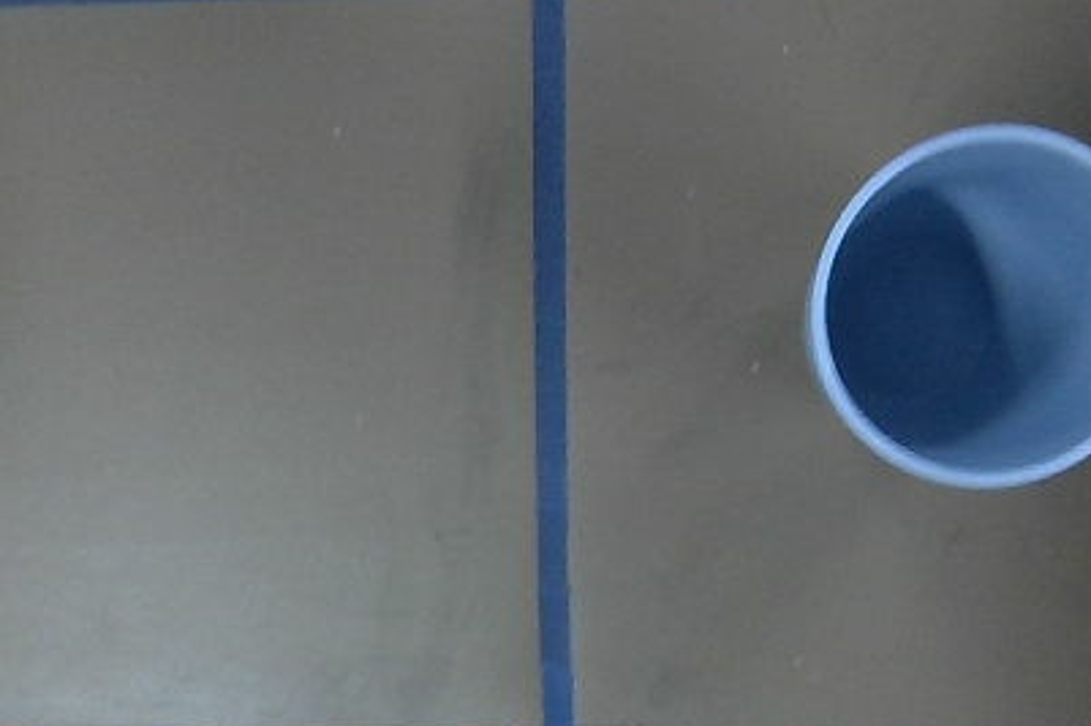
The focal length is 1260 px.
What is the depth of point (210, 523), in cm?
40.2
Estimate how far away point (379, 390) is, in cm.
39.4
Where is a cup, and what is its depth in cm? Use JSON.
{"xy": [988, 319], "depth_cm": 37.9}
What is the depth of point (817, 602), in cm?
39.3
